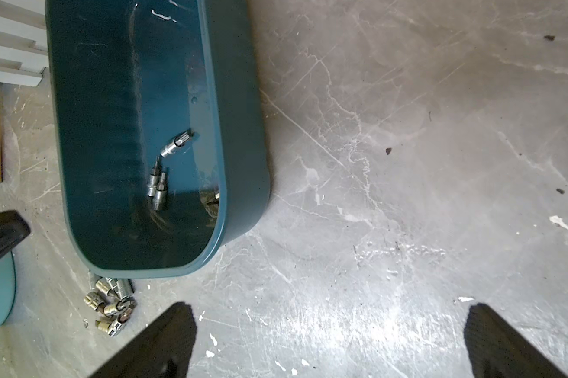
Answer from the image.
Prompt: Is the dark teal storage box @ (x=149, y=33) on the left or right of the gripper as seen in the photo?
Response: Left.

Prompt: From the fingertips, how far forward (along the gripper axis) is the dark teal storage box?
Response: About 9.3in.

